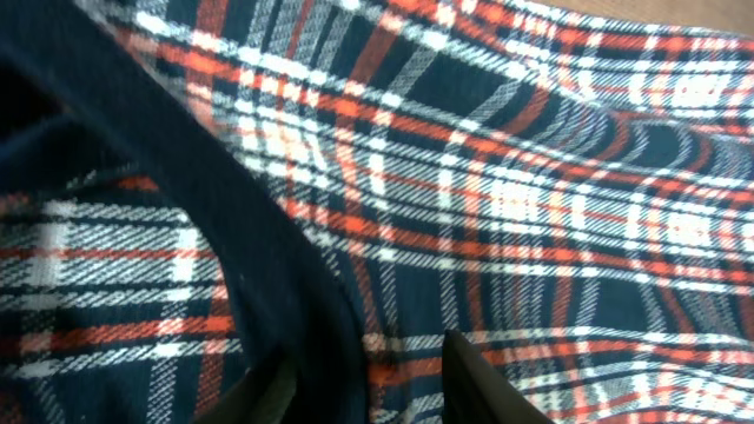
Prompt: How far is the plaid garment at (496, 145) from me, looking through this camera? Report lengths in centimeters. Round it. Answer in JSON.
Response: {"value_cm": 14}

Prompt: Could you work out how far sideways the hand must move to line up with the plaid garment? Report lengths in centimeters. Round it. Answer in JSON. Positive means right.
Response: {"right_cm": 4}

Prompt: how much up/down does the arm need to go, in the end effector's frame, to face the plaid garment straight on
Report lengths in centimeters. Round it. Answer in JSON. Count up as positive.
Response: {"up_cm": 3}

